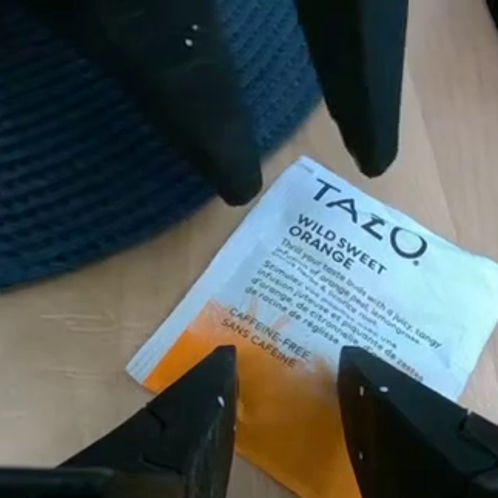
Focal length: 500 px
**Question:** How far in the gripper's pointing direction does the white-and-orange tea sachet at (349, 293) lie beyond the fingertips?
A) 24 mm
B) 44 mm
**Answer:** A) 24 mm

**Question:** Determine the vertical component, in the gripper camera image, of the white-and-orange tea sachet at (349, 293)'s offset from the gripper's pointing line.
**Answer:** Up 9 mm

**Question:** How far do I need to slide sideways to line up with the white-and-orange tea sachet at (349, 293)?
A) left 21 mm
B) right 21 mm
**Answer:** B) right 21 mm

